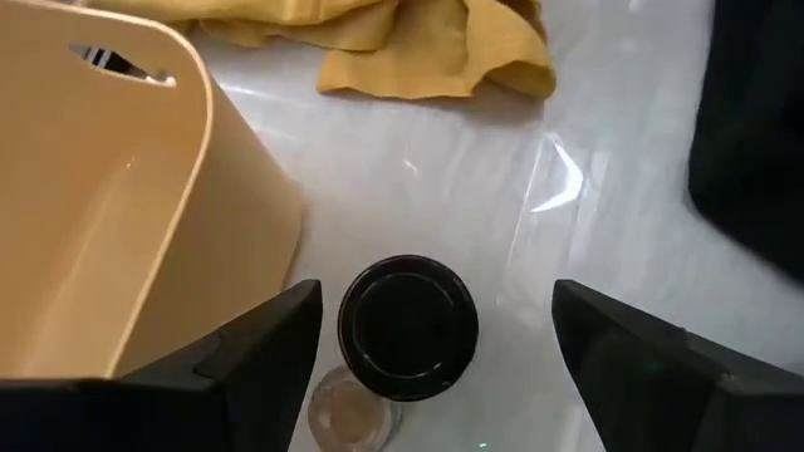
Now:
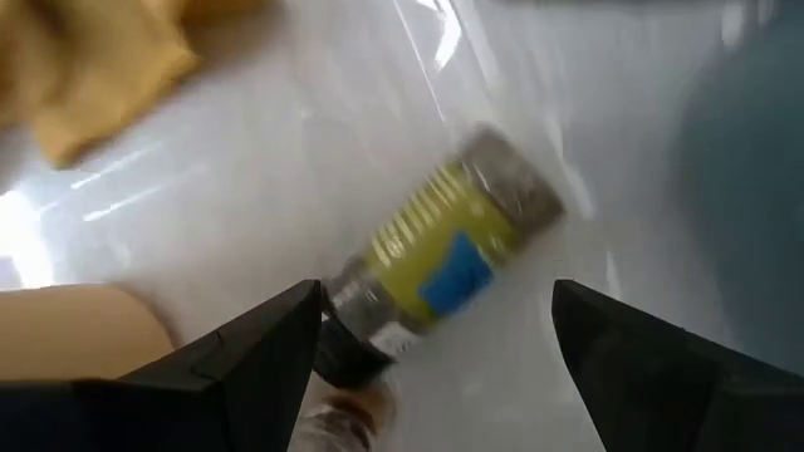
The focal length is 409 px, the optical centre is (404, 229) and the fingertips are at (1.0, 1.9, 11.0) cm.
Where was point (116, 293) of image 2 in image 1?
[293, 185]
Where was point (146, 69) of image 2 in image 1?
[428, 80]
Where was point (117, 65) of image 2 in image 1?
[409, 64]
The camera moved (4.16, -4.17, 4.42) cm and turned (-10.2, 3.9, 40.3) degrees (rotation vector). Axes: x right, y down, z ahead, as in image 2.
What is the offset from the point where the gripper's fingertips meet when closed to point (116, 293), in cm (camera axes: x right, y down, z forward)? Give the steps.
In image 1: (293, 185)
Lens distortion: small
With the camera's turn undone = (293, 185) rotated by (10.2, -3.9, -40.3) degrees = (235, 210)
Disparity in x = 235 − 116 = 119 px
Pixels from centre = 235 − 404 = -169 px
Depth = (focal length × move right − pixels from centre × move ahead) ÷ disparity = (409 × 4.16 − (-169) × 4.42) ÷ 119 = (1701.44 − (-746.98)) ÷ 119 = 2448.42 ÷ 119 = 20.6 cm
Right of the camera ≈ -14.7 cm
Down from the camera ≈ 3.2 cm
Offset = (right, down, depth) − fingertips = (-14.7, 3.2, 20.6) − (1.0, 1.9, 11.0) = (-15.7, 1.3, 9.6) cm
Is that point where the fingertips would close? no
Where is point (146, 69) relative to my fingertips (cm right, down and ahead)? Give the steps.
In image 1: (428, 80)
Lens distortion: small
With the camera's turn undone = (428, 80) rotated by (10.2, -3.9, -40.3) degrees = (266, 28)
Disparity in x = 266 − 146 = 120 px
Pixels from centre = 266 − 404 = -138 px
Depth = (focal length × move right − pixels from centre × move ahead) ÷ disparity = (409 × 4.16 − (-138) × 4.42) ÷ 120 = (1701.44 − (-609.96)) ÷ 120 = 2311.4 ÷ 120 = 19.3 cm
Right of the camera ≈ -12.4 cm
Down from the camera ≈ -7.6 cm
Offset = (right, down, depth) − fingertips = (-12.4, -7.6, 19.3) − (1.0, 1.9, 11.0) = (-13.4, -9.5, 8.3) cm
Is that point where the fingertips would close? no
